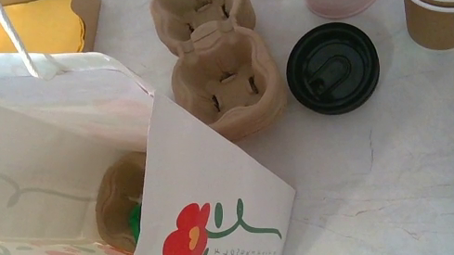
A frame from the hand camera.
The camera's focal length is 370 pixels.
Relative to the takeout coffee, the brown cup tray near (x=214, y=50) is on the left in the image.
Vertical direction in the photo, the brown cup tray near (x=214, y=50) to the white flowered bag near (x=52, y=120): down.
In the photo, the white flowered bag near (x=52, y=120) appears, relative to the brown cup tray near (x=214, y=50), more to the left.
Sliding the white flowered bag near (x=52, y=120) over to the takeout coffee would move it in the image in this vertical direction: up.
